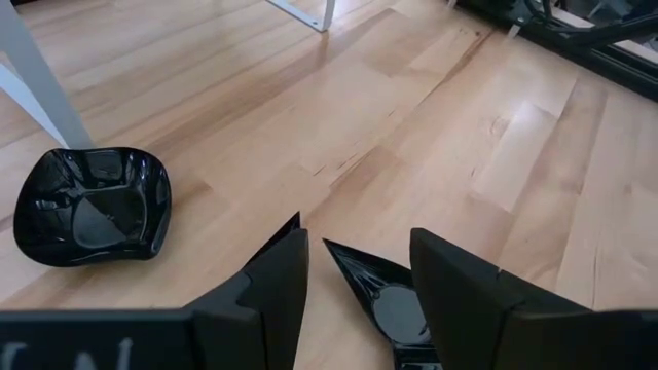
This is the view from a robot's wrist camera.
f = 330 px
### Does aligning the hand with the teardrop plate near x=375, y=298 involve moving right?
Yes

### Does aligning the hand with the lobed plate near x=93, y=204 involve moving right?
No

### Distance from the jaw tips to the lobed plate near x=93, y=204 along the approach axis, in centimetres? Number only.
10.7

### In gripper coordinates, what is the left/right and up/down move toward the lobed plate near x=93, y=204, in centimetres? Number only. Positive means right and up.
-17.1, -3.0

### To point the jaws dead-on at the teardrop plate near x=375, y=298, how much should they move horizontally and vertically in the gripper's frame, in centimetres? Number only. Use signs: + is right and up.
1.9, -8.8

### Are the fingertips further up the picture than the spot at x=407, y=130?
No

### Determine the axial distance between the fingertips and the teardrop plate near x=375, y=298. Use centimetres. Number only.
8.6

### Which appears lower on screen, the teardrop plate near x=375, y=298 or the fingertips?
The teardrop plate near x=375, y=298

